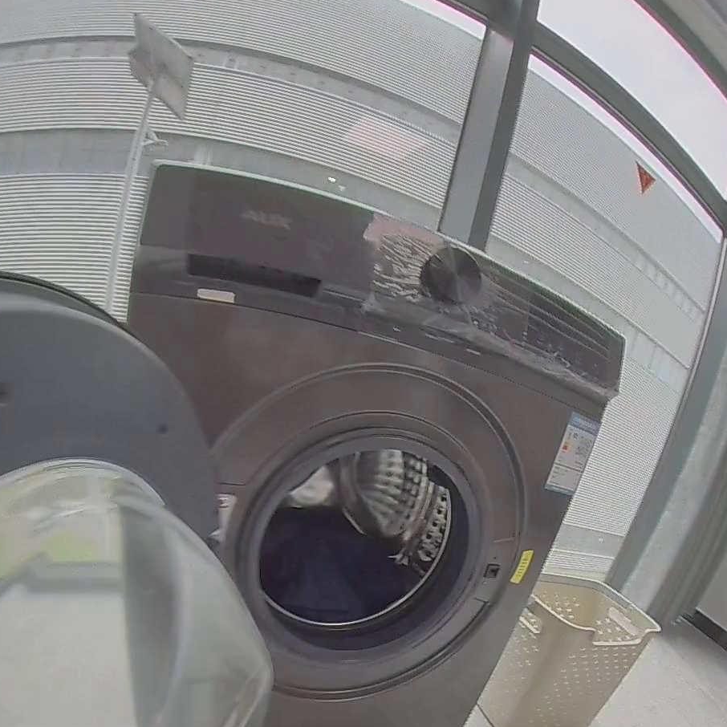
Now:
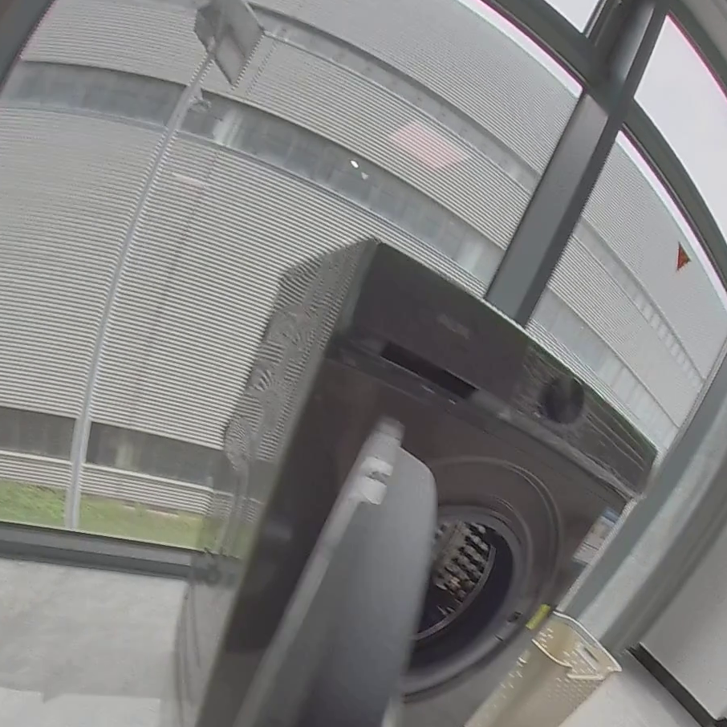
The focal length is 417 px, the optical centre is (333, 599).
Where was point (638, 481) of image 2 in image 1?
[605, 377]
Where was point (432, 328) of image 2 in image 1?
[244, 231]
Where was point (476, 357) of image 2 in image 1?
[310, 248]
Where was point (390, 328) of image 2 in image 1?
[189, 241]
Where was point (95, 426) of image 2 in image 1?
hidden
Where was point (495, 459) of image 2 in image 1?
[385, 365]
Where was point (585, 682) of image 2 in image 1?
[620, 650]
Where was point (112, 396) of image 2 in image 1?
hidden
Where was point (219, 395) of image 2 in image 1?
hidden
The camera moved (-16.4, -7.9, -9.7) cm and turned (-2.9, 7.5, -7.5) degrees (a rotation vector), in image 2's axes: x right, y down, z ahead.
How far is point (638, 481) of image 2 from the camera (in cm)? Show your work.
Same point in image 1: (605, 377)
Lens distortion: too large to triangulate
Depth ≈ 57.2 cm
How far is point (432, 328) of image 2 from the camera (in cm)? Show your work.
Same point in image 1: (244, 231)
Lens distortion: too large to triangulate
Depth ≈ 35.1 cm
